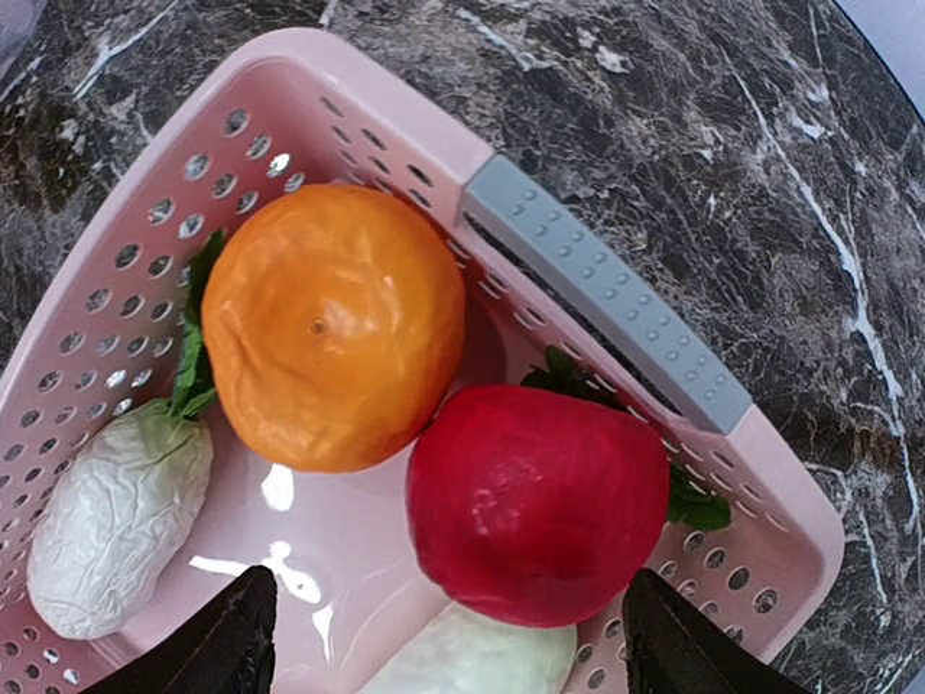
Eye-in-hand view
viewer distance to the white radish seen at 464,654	13.7 centimeters
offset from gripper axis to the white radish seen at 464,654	right: 0.4 centimeters, down: 5.9 centimeters
